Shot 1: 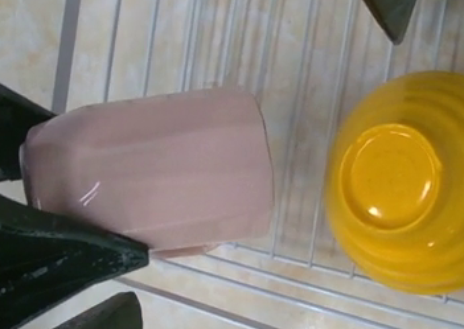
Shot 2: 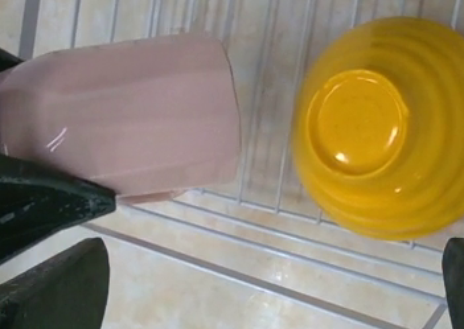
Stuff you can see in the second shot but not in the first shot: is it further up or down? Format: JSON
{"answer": "down"}

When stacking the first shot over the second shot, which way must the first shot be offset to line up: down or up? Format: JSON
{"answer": "up"}

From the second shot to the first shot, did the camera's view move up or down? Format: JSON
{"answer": "up"}

